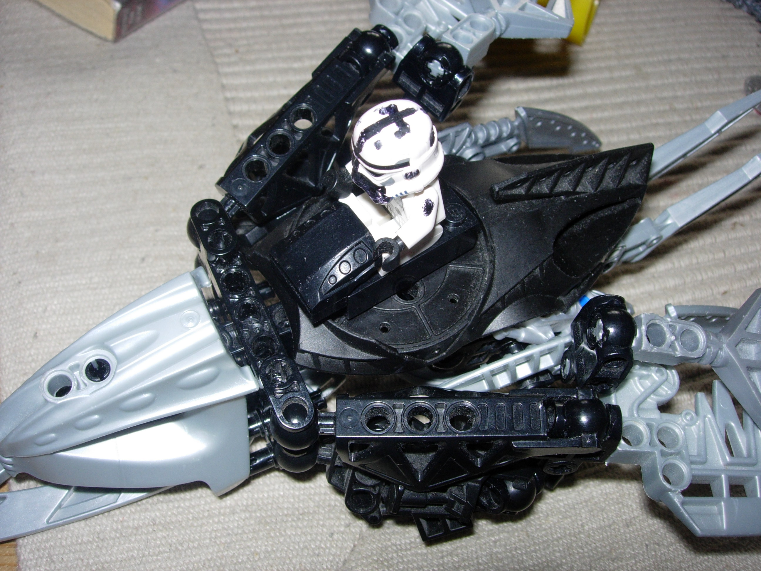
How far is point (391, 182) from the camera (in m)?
0.144
